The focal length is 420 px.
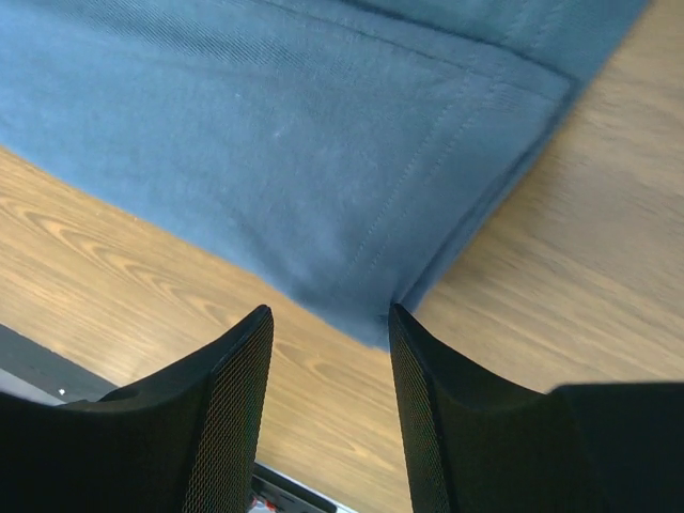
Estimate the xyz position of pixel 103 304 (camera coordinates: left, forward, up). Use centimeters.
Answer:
(15.1, 26.3, -2.8)

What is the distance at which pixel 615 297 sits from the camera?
132mm

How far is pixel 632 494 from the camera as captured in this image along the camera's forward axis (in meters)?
0.029

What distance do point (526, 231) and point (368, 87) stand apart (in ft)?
0.208

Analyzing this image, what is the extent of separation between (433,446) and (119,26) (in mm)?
145

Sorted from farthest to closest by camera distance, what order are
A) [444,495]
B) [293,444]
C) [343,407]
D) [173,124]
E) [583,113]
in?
[293,444] → [343,407] → [173,124] → [583,113] → [444,495]

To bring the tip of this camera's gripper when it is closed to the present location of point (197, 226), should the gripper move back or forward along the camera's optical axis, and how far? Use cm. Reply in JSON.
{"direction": "forward", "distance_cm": 2.6}

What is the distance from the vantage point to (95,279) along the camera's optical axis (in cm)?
24.5

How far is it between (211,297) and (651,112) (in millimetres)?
189

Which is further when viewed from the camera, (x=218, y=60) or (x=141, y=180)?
(x=141, y=180)

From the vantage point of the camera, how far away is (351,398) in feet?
0.759

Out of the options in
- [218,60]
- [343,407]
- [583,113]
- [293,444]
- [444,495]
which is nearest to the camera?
[444,495]

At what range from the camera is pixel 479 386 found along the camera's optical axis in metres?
0.078

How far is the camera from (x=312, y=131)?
0.422ft

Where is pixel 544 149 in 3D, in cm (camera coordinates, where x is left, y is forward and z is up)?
(-5.2, 11.0, 2.9)

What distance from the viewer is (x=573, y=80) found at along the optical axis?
97 mm

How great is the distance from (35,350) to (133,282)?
0.721 ft

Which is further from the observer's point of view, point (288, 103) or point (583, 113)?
point (288, 103)

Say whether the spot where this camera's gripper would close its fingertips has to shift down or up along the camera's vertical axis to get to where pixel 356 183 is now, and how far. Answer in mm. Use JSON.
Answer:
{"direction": "up", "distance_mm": 43}

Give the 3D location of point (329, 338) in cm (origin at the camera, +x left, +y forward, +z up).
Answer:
(0.7, 20.1, -3.7)

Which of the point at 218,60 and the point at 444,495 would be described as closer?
the point at 444,495

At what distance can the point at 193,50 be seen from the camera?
0.410ft

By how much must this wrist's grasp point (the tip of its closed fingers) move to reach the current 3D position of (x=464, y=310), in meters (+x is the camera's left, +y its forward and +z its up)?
(-0.050, 0.009, 0.000)

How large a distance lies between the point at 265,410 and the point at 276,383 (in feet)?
0.150

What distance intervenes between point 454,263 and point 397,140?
1.92 inches

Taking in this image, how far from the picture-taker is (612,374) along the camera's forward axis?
0.154 m

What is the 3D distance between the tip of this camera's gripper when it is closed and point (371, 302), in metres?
0.023
